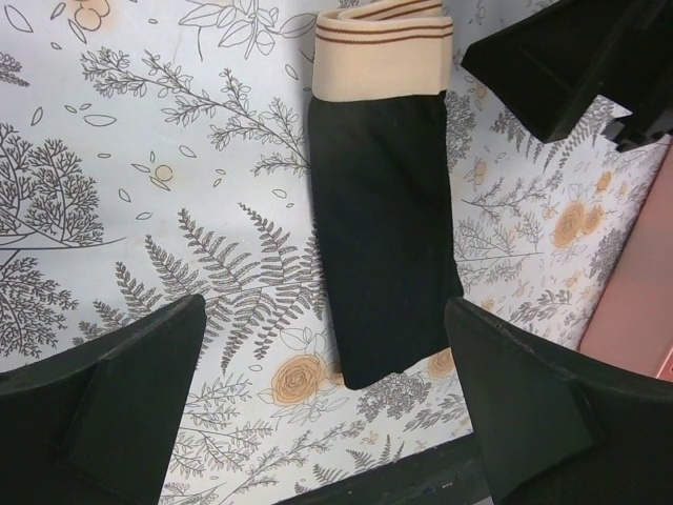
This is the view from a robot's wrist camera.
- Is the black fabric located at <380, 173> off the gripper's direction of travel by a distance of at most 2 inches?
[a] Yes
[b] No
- a
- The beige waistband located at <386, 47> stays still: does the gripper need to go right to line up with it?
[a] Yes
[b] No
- a
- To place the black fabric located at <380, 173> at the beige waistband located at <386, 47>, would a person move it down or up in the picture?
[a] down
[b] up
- b
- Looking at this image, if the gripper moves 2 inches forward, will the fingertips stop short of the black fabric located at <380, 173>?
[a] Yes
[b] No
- a
